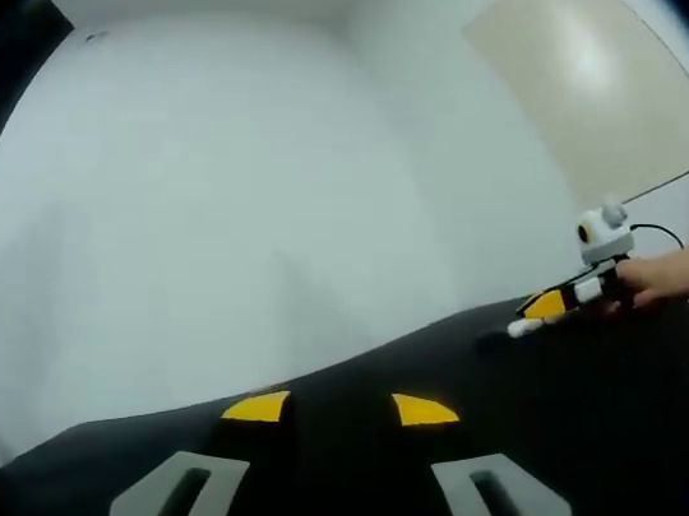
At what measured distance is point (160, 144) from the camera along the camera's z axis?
0.584 metres

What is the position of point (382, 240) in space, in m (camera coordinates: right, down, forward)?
(0.118, -0.056, 0.845)

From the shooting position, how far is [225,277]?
23.75 inches

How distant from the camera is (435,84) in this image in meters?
0.759

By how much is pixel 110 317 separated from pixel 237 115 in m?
0.688

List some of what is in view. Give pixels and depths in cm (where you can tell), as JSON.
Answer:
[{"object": "beige panel", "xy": [587, 66]}, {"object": "black mat", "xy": [587, 404]}, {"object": "white wall", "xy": [217, 187], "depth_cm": 64.7}]

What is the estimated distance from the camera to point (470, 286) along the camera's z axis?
2.635 ft

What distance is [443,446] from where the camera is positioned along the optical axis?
6.3 cm

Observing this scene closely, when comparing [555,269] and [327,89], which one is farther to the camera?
[327,89]

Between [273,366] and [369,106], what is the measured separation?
3.353 ft

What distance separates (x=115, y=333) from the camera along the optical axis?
429 mm

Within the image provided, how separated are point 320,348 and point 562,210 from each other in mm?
735

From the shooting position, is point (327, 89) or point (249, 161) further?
point (327, 89)

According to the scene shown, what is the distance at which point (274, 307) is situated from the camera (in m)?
0.644

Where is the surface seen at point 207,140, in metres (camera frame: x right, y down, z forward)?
(-0.395, -0.346, 0.662)

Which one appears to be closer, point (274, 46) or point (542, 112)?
point (542, 112)

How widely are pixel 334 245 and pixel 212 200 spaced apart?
36.1 cm

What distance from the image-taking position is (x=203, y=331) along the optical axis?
543mm
